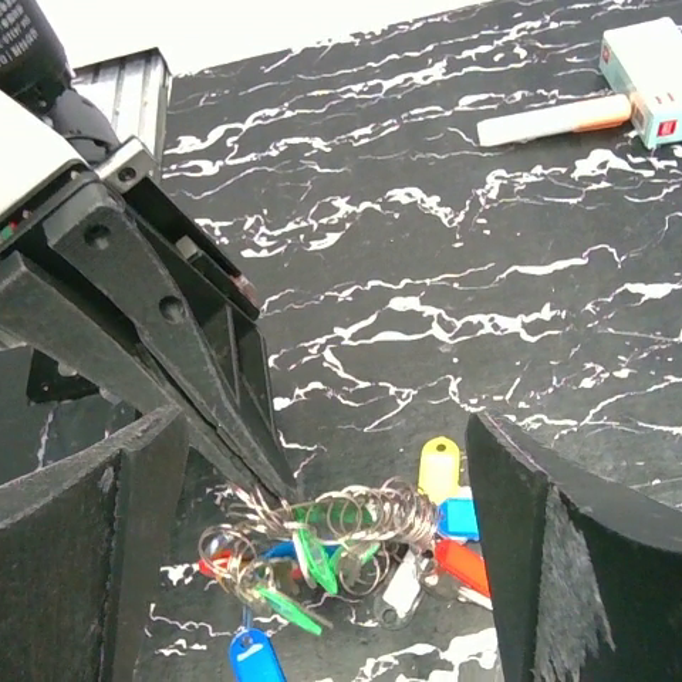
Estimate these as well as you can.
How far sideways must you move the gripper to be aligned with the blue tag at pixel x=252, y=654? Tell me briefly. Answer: Best guess: 4.6 centimetres left.
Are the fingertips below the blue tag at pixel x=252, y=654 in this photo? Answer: No.
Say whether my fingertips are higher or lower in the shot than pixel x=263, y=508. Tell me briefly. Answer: The fingertips are higher in the shot.
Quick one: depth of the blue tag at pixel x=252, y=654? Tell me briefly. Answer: 31.9 centimetres, roughly.
